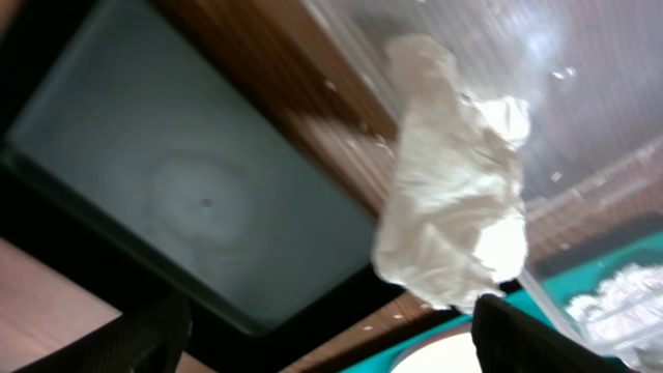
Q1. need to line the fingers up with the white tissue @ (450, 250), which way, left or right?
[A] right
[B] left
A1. A

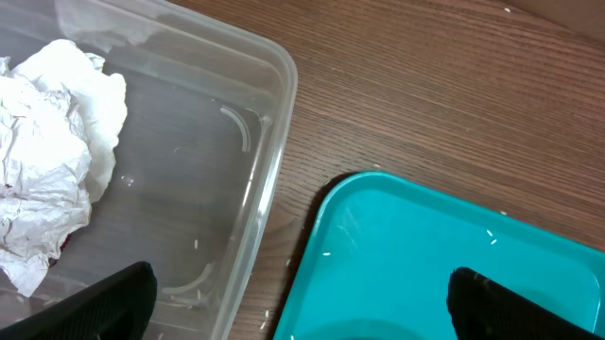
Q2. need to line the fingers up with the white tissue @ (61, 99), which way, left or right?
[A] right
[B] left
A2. B

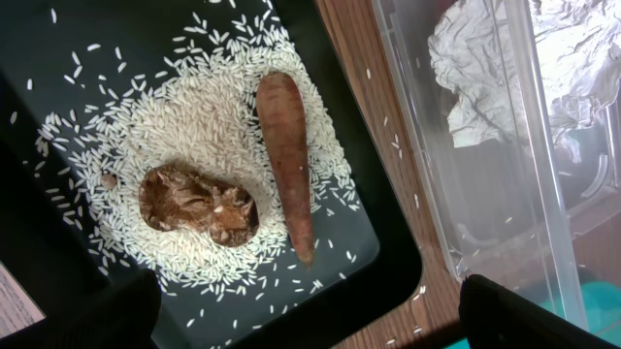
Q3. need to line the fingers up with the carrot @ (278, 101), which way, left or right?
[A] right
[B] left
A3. B

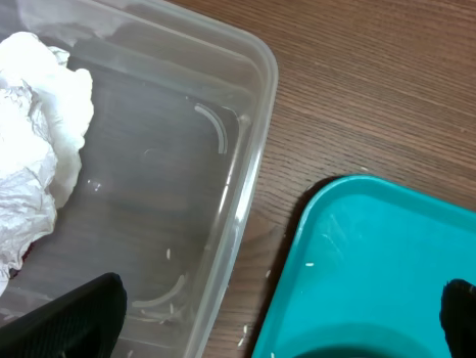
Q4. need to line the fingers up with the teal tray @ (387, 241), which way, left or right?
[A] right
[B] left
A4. A

